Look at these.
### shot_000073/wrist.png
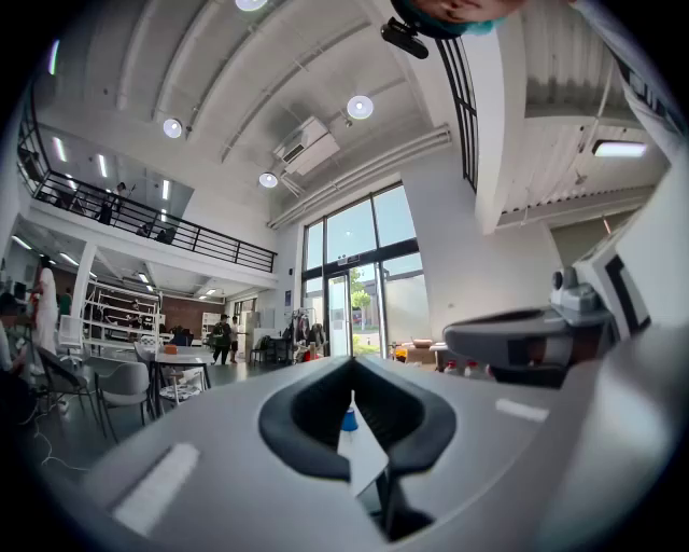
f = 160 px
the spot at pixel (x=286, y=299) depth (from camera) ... 4.78 m
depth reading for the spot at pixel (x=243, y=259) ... 4.65 m
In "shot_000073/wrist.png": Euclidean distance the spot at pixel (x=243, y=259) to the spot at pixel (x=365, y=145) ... 5.12 m
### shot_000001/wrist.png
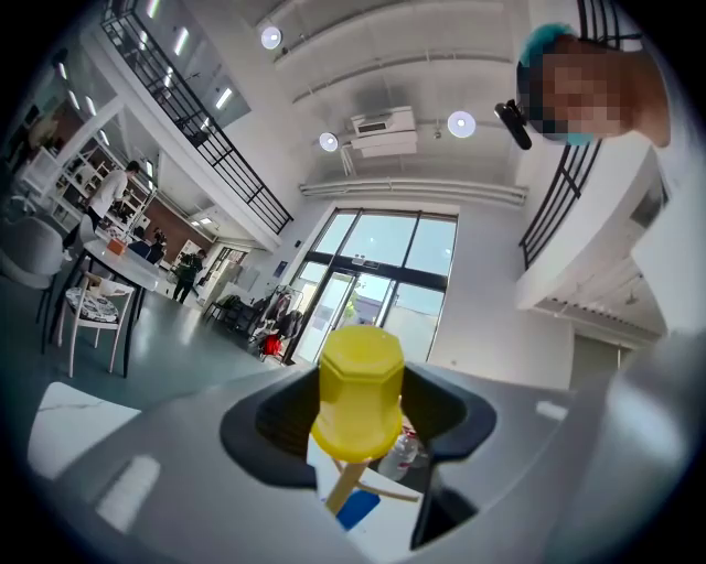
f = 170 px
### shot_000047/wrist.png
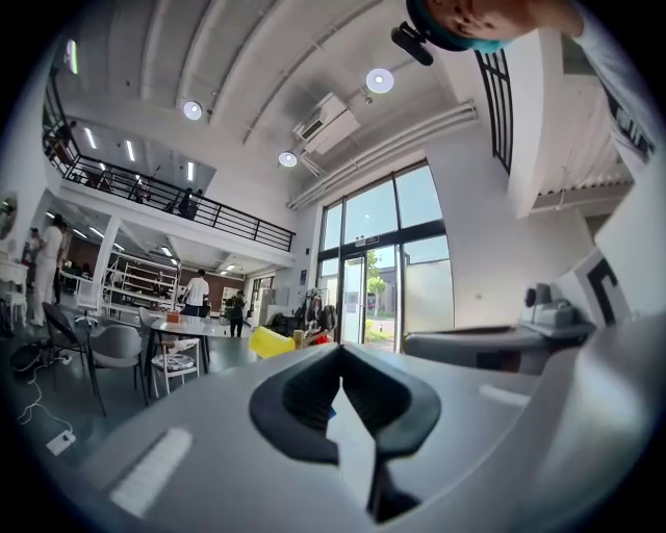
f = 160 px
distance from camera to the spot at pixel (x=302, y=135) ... 3.00 m
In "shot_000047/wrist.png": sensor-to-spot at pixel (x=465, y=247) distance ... 2.10 m
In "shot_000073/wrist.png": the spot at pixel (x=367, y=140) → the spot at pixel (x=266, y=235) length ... 4.63 m
